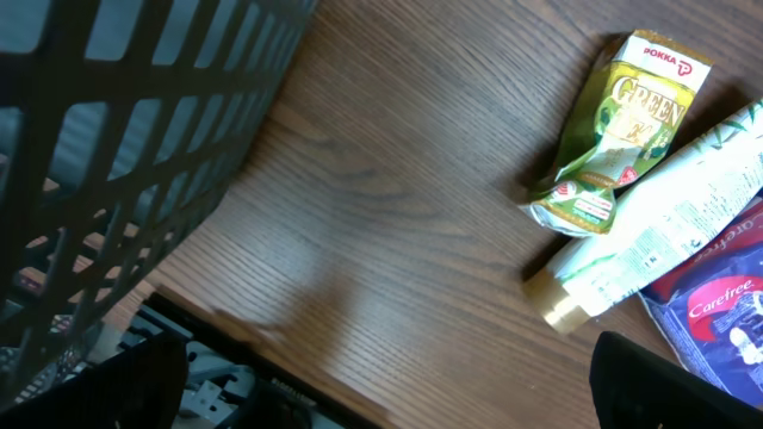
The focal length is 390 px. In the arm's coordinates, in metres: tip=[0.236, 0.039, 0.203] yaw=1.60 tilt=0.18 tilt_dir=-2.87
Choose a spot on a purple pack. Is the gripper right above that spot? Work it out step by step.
Purple pack: at (703, 302)
Where the gripper would land: (394, 183)
Error right in the image ≈ 0.207 m
Error up in the image ≈ -0.065 m
Image right, in the arm's axes = (cos(yaw), sin(yaw)) = (cos(1.60), sin(1.60)) = (-0.029, 1.000)
Image up, in the arm's axes = (-sin(yaw), cos(yaw)) = (-1.000, -0.029)
Move = error right · image right + error up · image up = 0.207 · (-0.029, 1.000) + (-0.065) · (-1.000, -0.029) = (0.059, 0.209) m
Goal = tip + move = (0.236, 0.039) + (0.059, 0.209) = (0.295, 0.248) m
Length of the move = √(0.059² + 0.209²) = 0.217 m
Lined up (within 0.02 m)? 0.217 ≥ 0.02, so no
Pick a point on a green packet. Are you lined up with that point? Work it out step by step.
Green packet: at (650, 73)
Where the gripper would land: (394, 183)
Error right in the image ≈ 0.151 m
Error up in the image ≈ 0.079 m
Image right, in the arm's axes = (cos(yaw), sin(yaw)) = (cos(1.60), sin(1.60)) = (-0.029, 1.000)
Image up, in the arm's axes = (-sin(yaw), cos(yaw)) = (-1.000, -0.029)
Move = error right · image right + error up · image up = 0.151 · (-0.029, 1.000) + 0.079 · (-1.000, -0.029) = (-0.083, 0.149) m
Goal = tip + move = (0.236, 0.039) + (-0.083, 0.149) = (0.153, 0.188) m
Length of the move = √((-0.083)² + 0.149²) = 0.171 m
Lined up (within 0.02 m)? 0.171 ≥ 0.02, so no
